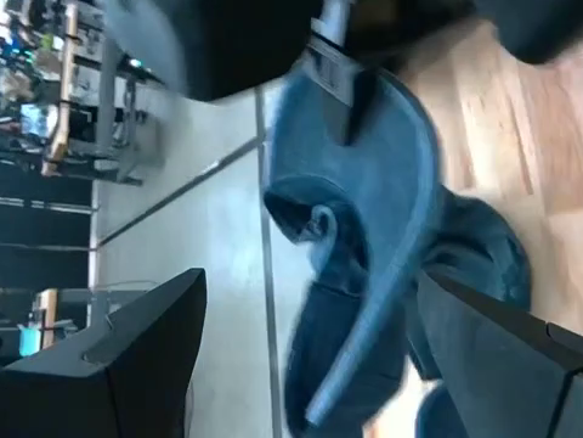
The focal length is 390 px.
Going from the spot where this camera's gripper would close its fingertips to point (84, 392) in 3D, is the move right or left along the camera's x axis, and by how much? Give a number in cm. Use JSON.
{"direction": "left", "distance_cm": 3.6}

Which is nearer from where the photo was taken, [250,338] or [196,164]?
[250,338]

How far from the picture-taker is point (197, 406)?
8.723ft

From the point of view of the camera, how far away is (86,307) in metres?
2.777

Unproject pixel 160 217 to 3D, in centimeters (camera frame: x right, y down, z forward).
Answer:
(-115.1, -1.6, 344.2)

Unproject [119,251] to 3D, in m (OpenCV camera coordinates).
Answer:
(-1.813, 0.339, 4.098)

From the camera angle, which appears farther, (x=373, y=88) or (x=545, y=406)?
(x=373, y=88)

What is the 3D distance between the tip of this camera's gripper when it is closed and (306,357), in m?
0.130

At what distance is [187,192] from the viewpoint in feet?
10.237

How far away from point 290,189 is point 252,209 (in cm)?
213.7

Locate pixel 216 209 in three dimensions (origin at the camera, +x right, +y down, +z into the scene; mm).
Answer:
(-523, -63, 2743)

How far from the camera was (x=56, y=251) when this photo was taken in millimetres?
3977

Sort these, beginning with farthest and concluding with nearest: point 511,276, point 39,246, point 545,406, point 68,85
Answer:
point 39,246, point 68,85, point 511,276, point 545,406

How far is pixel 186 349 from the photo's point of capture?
8.9 cm

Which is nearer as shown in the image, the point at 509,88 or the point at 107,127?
the point at 509,88

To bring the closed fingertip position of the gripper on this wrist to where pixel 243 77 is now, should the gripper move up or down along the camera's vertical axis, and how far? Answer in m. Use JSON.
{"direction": "up", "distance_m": 0.057}

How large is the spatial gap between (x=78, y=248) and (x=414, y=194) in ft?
15.038

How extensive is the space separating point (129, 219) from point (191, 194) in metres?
1.358

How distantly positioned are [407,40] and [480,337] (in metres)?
0.128

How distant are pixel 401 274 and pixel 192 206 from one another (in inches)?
118.07

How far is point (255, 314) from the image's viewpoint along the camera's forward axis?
223.6cm

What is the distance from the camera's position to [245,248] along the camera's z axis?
2391 millimetres

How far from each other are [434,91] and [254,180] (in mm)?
1994

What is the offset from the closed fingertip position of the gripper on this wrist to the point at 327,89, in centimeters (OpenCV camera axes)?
(0.8, -8.1, 7.5)

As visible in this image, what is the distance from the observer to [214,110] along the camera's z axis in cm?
287.5

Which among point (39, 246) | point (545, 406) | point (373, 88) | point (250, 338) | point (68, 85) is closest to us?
point (545, 406)

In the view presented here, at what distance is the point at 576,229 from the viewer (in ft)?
1.063
